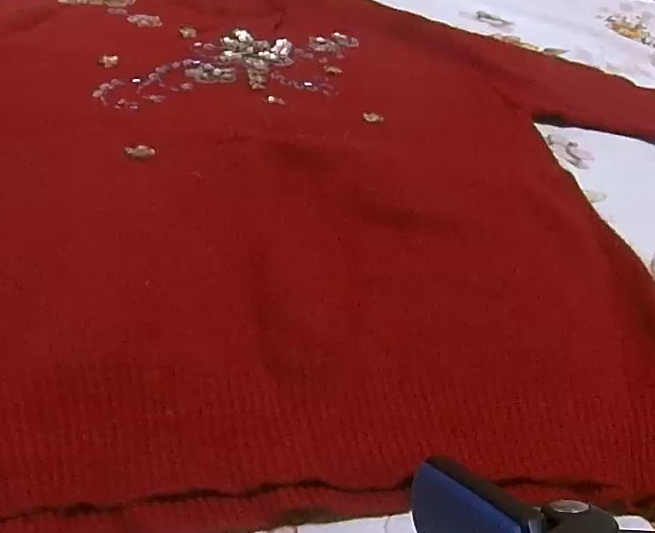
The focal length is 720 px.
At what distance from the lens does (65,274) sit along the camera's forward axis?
0.987 ft

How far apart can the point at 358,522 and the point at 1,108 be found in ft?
1.046

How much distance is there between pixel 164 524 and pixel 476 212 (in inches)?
10.19

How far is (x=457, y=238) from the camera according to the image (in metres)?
0.385

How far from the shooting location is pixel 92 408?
0.251 m

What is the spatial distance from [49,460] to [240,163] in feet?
0.695

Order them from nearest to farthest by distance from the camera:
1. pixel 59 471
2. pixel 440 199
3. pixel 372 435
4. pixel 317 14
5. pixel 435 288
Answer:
pixel 59 471
pixel 372 435
pixel 435 288
pixel 440 199
pixel 317 14

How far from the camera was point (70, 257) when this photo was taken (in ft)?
1.013

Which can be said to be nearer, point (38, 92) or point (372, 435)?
point (372, 435)

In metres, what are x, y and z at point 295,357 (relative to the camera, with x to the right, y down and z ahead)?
(-0.013, 0.037, 0.293)

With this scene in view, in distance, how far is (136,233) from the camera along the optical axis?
0.331 meters

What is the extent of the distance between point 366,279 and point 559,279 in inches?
4.50

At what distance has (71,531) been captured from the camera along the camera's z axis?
214 mm

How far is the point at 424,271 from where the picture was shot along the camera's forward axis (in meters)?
0.357

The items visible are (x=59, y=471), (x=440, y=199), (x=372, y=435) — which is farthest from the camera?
(x=440, y=199)

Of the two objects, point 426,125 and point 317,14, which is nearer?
point 426,125

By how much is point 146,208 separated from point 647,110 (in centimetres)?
50.0

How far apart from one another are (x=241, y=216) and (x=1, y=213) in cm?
11.8

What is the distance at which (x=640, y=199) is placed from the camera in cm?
49.5

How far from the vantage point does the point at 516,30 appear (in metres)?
0.722

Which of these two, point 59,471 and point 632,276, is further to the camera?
point 632,276

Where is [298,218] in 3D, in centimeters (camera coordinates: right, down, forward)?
(-1.5, -2.4, 36.6)

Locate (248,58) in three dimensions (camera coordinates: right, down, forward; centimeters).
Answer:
(-5.6, -15.6, 52.4)
